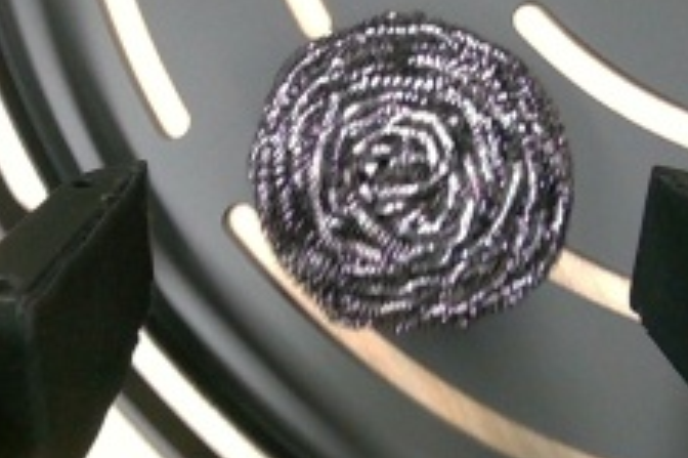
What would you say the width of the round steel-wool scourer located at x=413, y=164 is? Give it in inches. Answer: Approximately 2.2 in.
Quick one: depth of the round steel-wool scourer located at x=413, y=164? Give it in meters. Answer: About 0.116 m.
